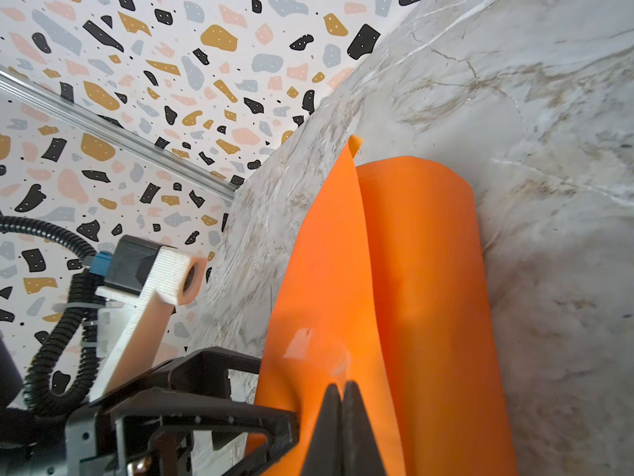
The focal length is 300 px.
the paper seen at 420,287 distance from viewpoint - 133 millimetres
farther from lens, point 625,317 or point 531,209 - Point 531,209
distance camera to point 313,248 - 194 millimetres
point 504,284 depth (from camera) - 167 millimetres
